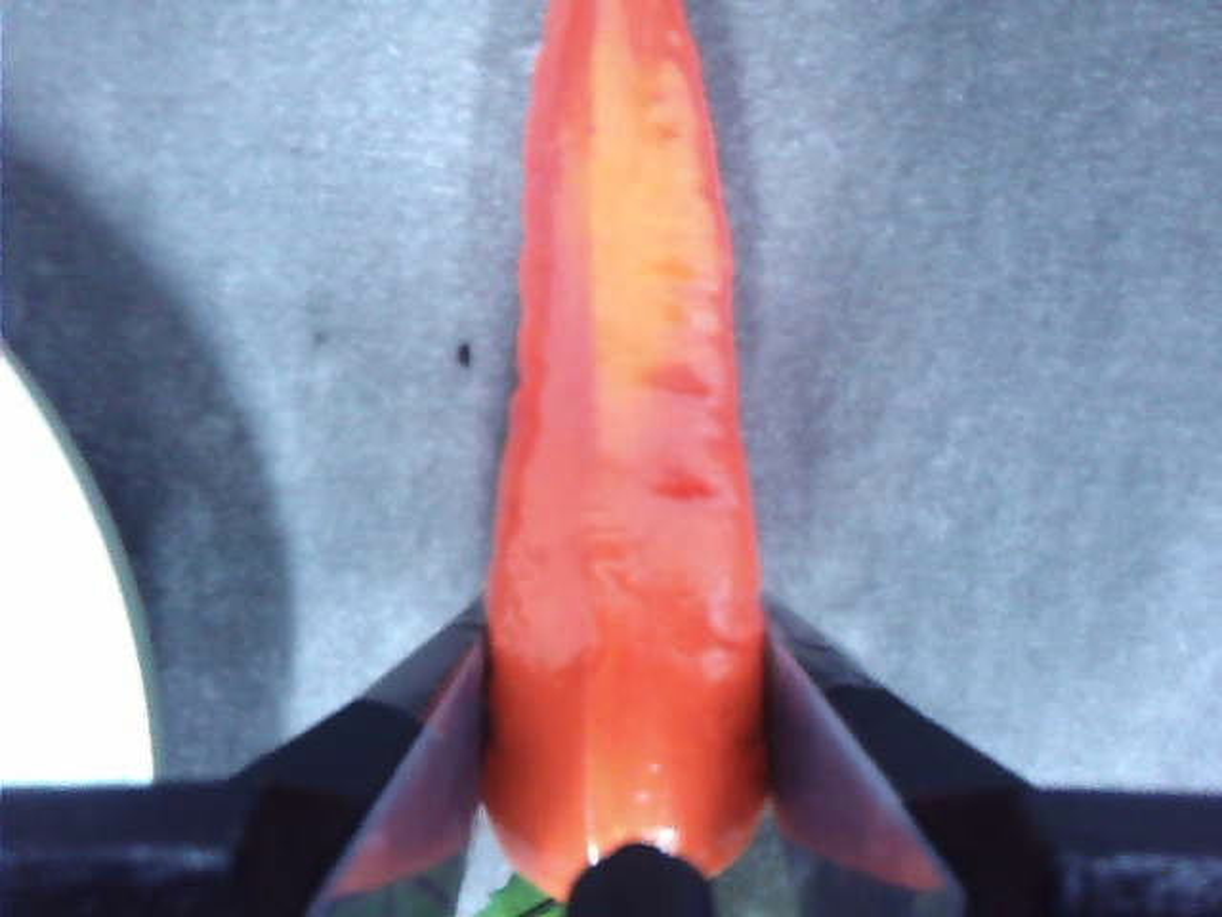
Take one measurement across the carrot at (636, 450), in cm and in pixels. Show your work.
Physical size ≈ 3.2 cm
Opposite edges: (505, 450), (743, 450)
Size in pixels = 743 - 505 = 238 px
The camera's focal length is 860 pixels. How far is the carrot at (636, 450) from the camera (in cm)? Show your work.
Distance from the camera = focal length · physical size / size in pixels = 860 · 3.2 / 238 = 11.6 cm
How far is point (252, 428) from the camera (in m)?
0.14
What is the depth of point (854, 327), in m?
0.14
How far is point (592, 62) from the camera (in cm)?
11.4
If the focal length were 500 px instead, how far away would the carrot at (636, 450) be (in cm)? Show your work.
Distance from the camera = focal length · physical size / size in pixels = 500 · 3.2 / 238 = 6.7 cm
